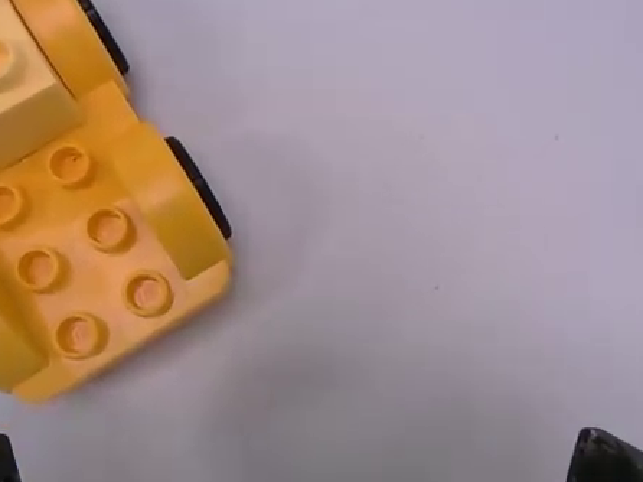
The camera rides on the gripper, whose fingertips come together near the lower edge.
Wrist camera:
distance left right from fingers to the yellow car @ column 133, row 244 (cm)? left: 3.3cm
Am I supposed to move up or down in my camera frame to point at the yellow car? up
What is the remaining forward travel for the fingers to reach the yellow car (cm)? ~3.6cm
